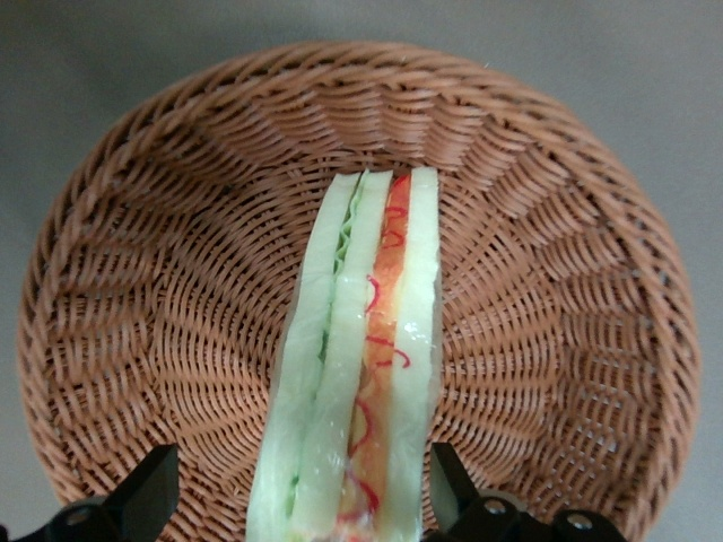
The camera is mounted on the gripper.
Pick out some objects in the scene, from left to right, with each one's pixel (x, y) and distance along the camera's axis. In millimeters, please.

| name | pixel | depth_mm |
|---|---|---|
| brown wicker basket | [158, 285] | 227 |
| wrapped sandwich | [354, 391] | 135 |

